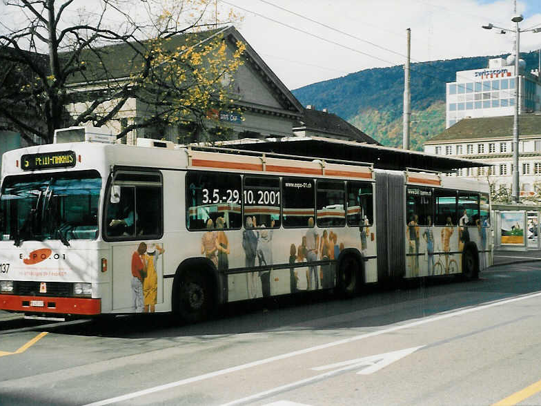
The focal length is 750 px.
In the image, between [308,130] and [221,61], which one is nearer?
[221,61]

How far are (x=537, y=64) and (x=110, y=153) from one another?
25.1 feet

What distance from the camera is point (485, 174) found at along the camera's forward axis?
237 feet

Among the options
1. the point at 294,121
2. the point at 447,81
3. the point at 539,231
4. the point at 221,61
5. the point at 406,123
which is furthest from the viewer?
the point at 294,121

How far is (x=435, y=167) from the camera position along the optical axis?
30686mm

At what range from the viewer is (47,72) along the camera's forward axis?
2171 cm

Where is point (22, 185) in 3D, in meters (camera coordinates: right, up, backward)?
(-3.93, 0.28, -11.79)

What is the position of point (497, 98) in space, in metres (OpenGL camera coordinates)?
(19.01, 8.77, -62.84)

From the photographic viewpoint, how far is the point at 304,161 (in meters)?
15.5

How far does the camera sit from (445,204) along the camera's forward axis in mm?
21103

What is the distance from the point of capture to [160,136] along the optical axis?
3207cm

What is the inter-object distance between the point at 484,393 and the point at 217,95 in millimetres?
16084

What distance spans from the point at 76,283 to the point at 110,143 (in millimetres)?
2189

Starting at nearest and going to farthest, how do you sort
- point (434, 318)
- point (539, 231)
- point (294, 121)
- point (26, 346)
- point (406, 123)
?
point (26, 346), point (434, 318), point (406, 123), point (539, 231), point (294, 121)

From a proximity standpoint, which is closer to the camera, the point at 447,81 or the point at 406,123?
the point at 406,123

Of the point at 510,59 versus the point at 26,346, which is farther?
the point at 510,59

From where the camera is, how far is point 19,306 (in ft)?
37.2

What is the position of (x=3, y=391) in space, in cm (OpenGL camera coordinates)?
(-272, -192, -760)

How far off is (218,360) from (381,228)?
983 centimetres

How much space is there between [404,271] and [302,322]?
22.9 feet

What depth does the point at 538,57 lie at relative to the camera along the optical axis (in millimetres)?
12519

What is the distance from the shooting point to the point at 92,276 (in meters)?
10.8

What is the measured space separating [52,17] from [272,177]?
7.38 meters
